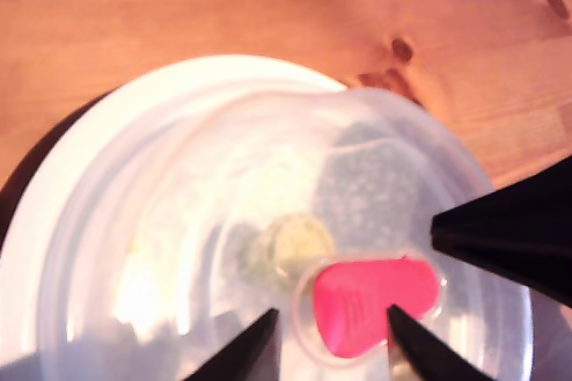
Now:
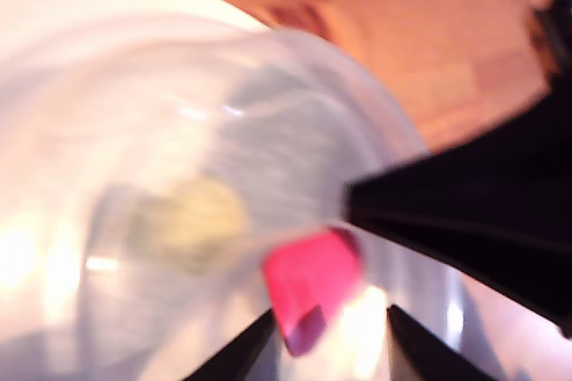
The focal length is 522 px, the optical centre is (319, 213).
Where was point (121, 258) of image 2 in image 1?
[230, 275]
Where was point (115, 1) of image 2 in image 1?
[230, 77]
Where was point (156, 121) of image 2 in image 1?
[260, 166]
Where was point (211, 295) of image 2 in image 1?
[302, 311]
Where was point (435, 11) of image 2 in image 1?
[516, 62]
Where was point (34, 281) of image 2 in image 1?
[167, 288]
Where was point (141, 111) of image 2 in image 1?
[249, 159]
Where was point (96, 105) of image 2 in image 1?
[215, 155]
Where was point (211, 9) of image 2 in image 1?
[303, 77]
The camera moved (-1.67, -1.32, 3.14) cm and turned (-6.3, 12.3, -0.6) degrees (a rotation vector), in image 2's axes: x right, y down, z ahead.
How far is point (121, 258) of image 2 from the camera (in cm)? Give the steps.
Same point in image 1: (230, 275)
Lens distortion: small
Corrected for the turn = (230, 275) rotated by (6.3, -12.3, 0.6) degrees = (109, 218)
Parallax in y = 218 - 258 = -40 px
Pixels from centre = 218 - 213 = 5 px
Depth = (focal length * move down - pixels from centre * move ahead) / parallax = (522 * (-1.32) - 5 * 3.14) / (-40) = (-689.04 - 15.7) / (-40) = -704.74 / (-40) = 17.6 cm
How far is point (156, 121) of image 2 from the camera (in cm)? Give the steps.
Same point in image 1: (260, 166)
Lens distortion: small
Corrected for the turn = (260, 166) rotated by (6.3, -12.3, 0.6) degrees = (141, 102)
Parallax in y = 102 - 121 = -19 px
Pixels from centre = 102 - 213 = -111 px
Depth = (focal length * move down - pixels from centre * move ahead) / parallax = (522 * (-1.32) - (-111) * 3.14) / (-19) = (-689.04 - (-348.54)) / (-19) = -340.5 / (-19) = 17.9 cm
